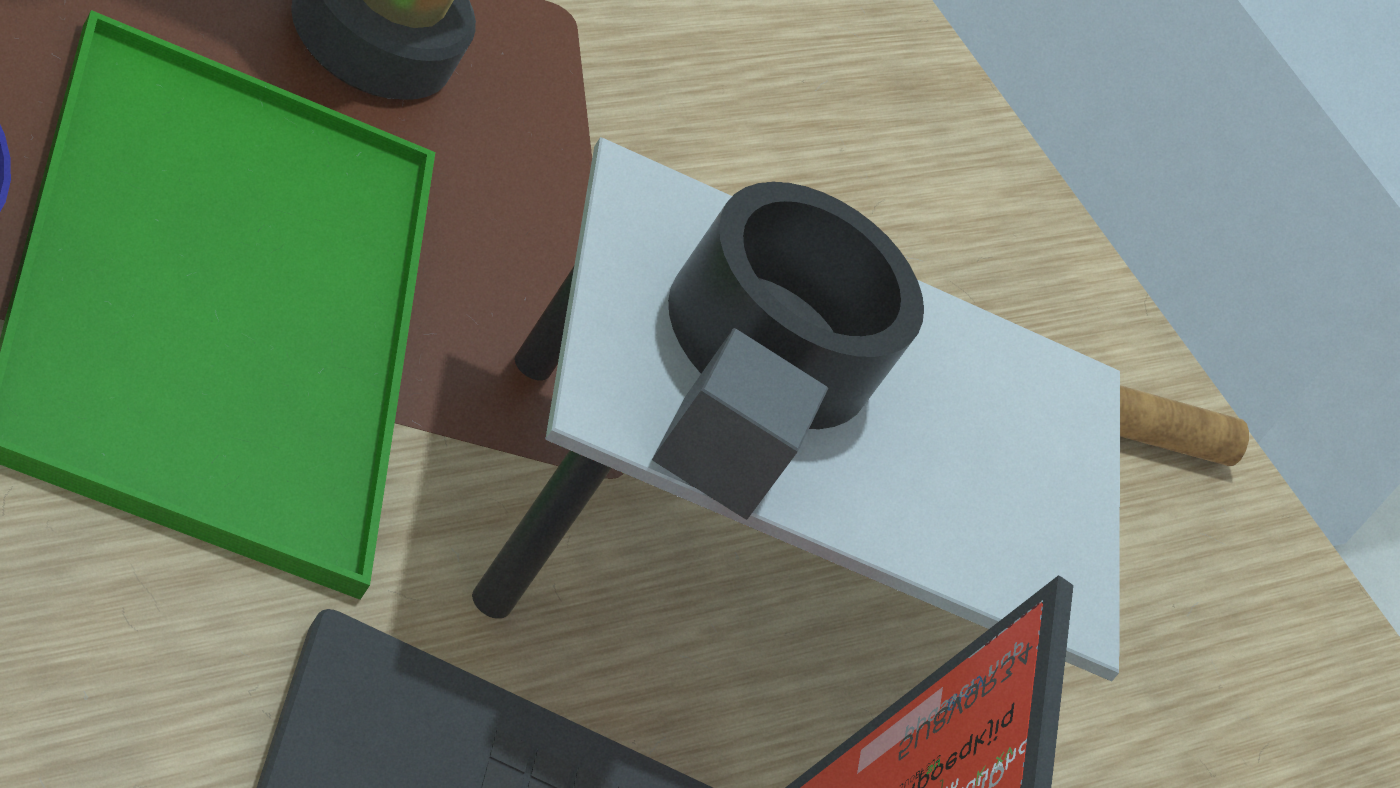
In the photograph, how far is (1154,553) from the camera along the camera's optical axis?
6.213ft

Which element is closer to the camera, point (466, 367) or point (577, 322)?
point (577, 322)

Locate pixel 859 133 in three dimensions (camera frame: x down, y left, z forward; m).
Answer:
(-0.136, -0.084, 2.011)

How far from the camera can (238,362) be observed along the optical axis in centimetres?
167.4

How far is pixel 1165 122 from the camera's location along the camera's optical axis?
2.940 m

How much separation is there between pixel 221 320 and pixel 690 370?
217mm

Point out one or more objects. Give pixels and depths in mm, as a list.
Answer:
- tray [215,307]: 1691 mm

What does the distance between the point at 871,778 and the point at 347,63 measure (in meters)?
0.478

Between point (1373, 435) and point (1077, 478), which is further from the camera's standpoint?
point (1373, 435)

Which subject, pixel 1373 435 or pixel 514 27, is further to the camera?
pixel 1373 435

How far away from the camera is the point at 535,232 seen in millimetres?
1833

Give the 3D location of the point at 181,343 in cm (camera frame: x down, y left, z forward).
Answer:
(-2.2, 22.5, 166.6)

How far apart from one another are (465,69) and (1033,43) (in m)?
1.207

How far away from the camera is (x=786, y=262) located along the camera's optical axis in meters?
1.680

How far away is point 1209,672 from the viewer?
72.94 inches

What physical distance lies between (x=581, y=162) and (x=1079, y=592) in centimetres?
38.1

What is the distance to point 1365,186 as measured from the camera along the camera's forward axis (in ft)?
9.208

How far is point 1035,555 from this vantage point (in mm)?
1649
